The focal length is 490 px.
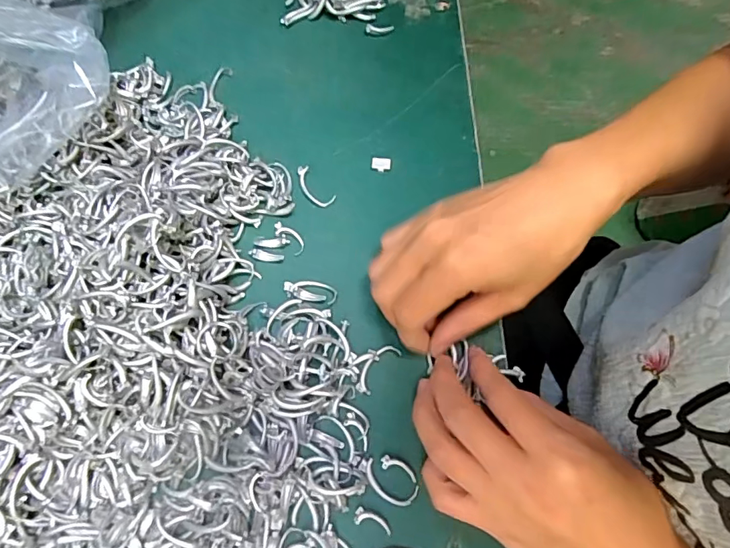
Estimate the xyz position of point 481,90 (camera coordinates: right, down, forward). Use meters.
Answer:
(0.298, -0.470, 1.263)

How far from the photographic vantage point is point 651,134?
266 millimetres

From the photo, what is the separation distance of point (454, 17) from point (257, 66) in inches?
5.97

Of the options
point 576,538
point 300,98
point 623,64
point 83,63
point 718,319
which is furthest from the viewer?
point 623,64

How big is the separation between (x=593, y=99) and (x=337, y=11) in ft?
3.62

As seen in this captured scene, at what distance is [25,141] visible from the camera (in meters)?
0.31

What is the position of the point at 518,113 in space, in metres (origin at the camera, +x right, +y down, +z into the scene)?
(0.386, -0.405, 1.242)

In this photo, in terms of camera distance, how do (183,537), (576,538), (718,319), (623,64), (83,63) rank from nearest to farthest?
(718,319) → (576,538) → (183,537) → (83,63) → (623,64)

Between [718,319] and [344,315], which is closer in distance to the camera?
[718,319]

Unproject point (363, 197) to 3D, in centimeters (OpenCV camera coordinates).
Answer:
(-0.1, -4.9, 31.7)

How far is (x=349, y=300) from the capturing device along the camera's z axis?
0.29 m

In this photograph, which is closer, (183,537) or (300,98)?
(183,537)

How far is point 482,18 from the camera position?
54.96 inches

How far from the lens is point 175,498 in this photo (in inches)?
9.81

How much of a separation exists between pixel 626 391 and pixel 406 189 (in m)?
0.17

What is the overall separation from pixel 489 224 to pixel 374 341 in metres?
0.10

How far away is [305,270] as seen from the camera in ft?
0.98

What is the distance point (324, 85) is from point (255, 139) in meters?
0.07

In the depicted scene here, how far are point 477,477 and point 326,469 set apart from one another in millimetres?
79

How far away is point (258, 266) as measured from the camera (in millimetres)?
297

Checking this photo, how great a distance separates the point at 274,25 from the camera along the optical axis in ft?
1.20

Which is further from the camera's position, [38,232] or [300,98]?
[300,98]

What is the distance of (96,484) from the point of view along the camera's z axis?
9.92 inches
